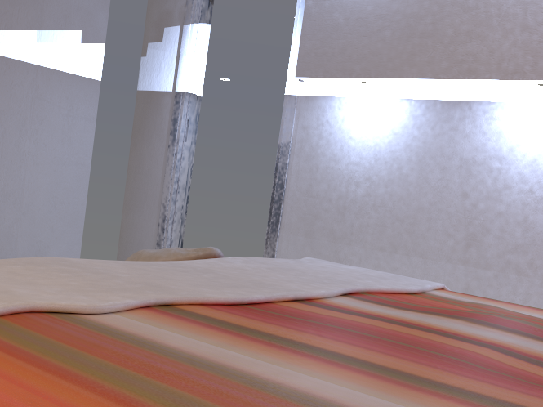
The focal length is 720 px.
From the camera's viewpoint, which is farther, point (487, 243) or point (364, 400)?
point (487, 243)

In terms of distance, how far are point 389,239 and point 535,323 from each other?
89.3 inches

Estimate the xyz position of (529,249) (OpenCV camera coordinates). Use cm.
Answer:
(123, 22, 347)

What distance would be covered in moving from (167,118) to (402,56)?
6.26 ft

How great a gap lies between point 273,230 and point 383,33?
133 centimetres

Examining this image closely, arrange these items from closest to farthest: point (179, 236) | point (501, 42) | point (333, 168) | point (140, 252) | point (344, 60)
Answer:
point (140, 252) < point (501, 42) < point (344, 60) < point (333, 168) < point (179, 236)

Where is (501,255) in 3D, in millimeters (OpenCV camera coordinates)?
(1124, 254, 3550)

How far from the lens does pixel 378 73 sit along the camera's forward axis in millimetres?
3781

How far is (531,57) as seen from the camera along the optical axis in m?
3.31

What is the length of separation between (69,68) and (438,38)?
7.93 feet

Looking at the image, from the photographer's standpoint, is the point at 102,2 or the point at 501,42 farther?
the point at 102,2

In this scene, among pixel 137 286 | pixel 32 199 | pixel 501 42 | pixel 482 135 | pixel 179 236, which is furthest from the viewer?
pixel 179 236

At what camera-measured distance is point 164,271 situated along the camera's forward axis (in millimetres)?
1706

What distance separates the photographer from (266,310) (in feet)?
4.74

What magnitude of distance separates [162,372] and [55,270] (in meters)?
0.68

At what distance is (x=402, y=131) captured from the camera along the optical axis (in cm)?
392

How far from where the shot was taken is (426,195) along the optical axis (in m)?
3.81

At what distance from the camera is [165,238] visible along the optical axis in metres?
4.95

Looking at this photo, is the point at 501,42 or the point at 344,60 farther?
the point at 344,60

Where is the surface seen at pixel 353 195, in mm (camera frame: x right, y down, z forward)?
(458, -42, 4079)

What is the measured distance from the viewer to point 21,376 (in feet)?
2.88

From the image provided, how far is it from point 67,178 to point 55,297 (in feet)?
12.3

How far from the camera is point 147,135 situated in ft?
16.8
